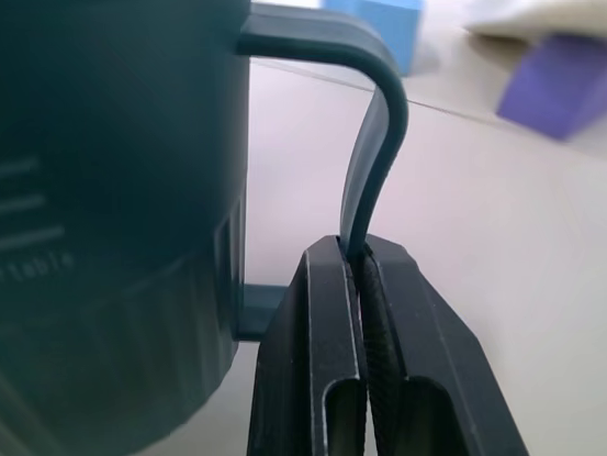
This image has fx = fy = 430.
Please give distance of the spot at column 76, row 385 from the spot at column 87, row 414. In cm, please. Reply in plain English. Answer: My estimate is 1.0 cm.
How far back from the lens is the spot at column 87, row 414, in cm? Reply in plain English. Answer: Roughly 8.0 cm.
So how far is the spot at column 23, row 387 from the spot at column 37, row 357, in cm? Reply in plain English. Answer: 0.9 cm
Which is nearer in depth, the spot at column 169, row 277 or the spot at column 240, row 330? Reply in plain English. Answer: That would be the spot at column 169, row 277.
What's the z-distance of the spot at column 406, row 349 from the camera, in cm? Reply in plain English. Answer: It's roughly 6.0 cm from the lens.
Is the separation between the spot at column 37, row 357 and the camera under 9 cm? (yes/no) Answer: Yes
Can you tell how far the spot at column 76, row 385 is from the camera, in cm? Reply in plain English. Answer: 7.4 cm from the camera.
